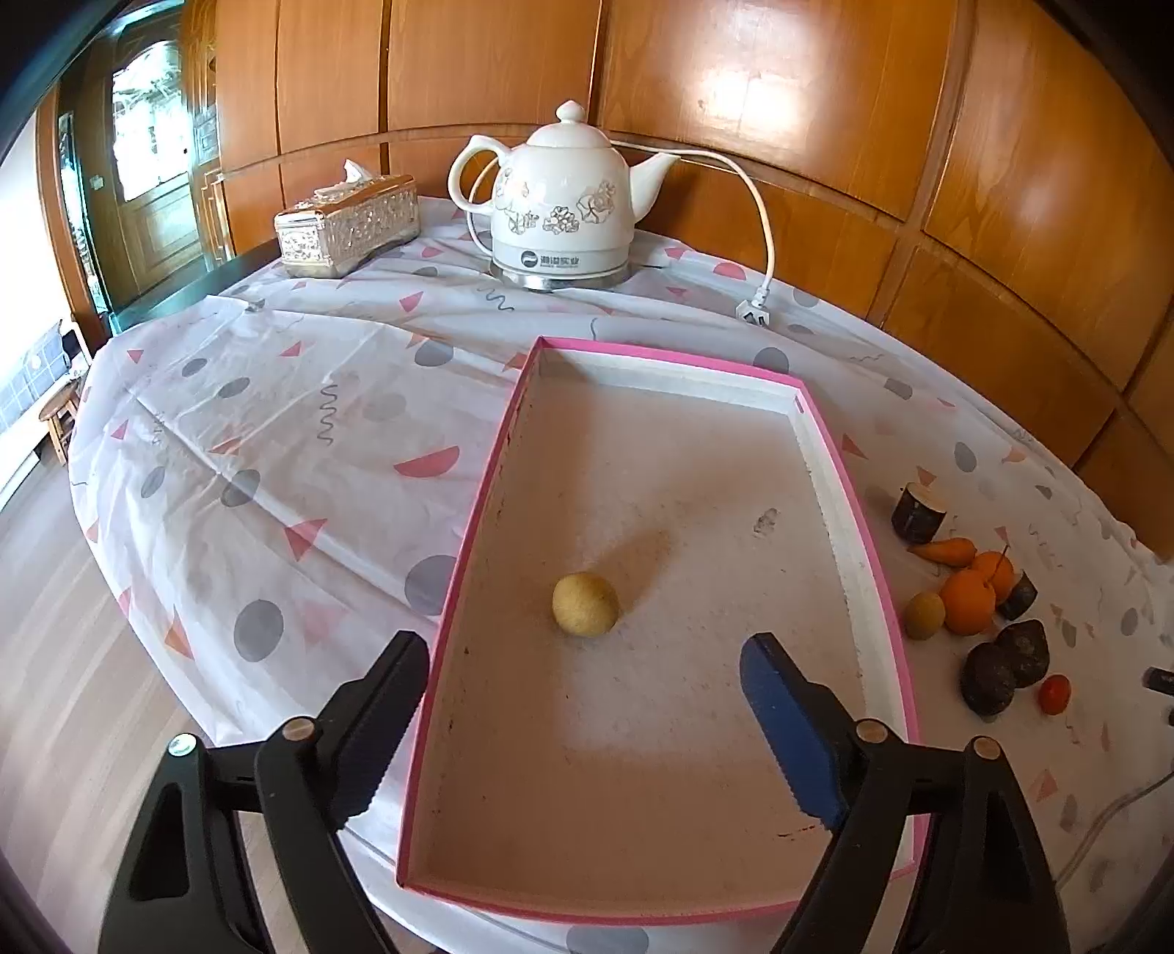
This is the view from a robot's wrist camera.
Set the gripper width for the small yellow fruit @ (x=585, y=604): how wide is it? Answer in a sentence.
Width-wise, the small yellow fruit @ (x=585, y=604) comes in at 26 millimeters.
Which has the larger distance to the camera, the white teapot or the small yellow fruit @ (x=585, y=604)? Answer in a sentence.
Of the two, the white teapot and the small yellow fruit @ (x=585, y=604), the farther is the white teapot.
